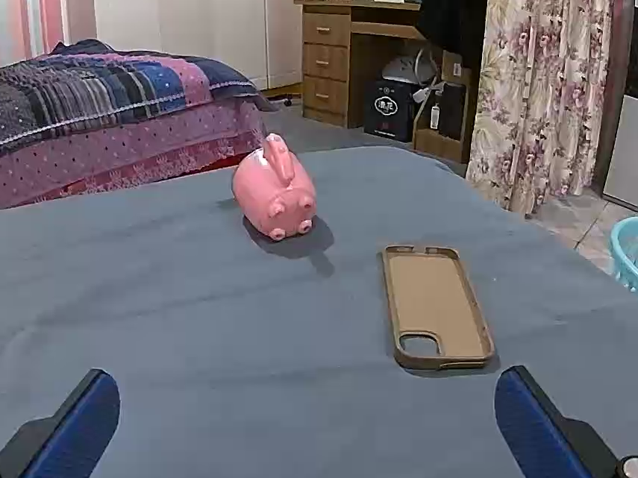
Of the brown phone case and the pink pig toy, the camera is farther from the pink pig toy.
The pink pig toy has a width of 7.2 centimetres.
